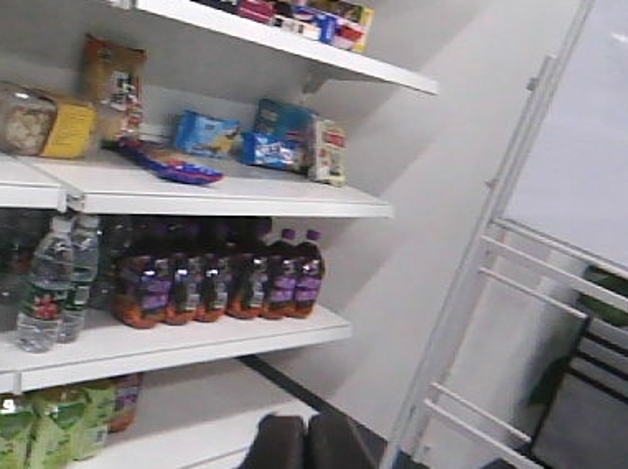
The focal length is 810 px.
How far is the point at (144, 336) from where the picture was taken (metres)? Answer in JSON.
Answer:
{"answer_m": 1.49}
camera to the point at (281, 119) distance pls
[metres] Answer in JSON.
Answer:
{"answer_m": 1.85}
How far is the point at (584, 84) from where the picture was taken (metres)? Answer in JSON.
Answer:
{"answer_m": 1.45}
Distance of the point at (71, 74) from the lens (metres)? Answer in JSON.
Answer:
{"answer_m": 1.49}
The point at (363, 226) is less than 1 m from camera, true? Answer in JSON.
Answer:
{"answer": false}
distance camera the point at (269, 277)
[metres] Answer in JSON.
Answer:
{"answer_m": 1.72}
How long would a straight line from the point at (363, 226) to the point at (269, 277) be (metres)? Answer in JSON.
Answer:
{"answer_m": 0.46}
